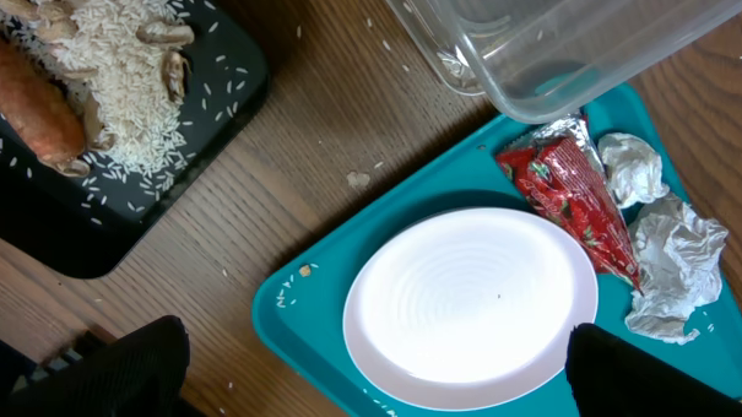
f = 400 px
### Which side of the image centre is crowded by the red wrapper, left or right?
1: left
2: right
2

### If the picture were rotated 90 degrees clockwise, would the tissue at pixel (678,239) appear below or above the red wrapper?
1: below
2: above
1

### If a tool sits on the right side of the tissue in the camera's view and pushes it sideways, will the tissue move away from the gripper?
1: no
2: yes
1

